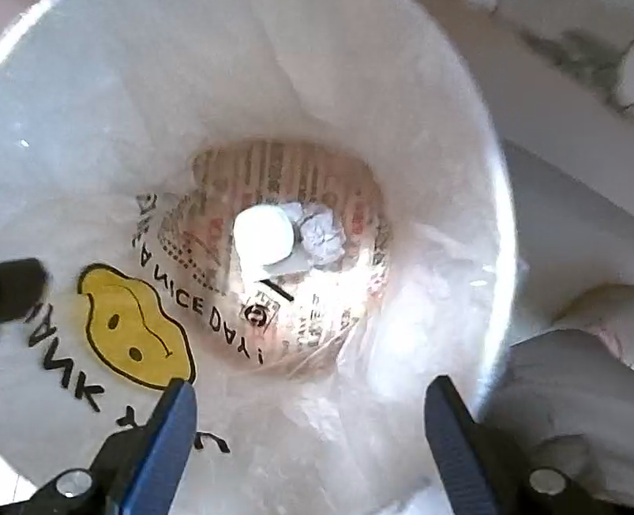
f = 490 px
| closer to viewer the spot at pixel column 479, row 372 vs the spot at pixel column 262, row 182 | The spot at pixel column 479, row 372 |
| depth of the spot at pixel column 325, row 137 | 39 cm |
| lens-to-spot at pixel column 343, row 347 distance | 39 cm |
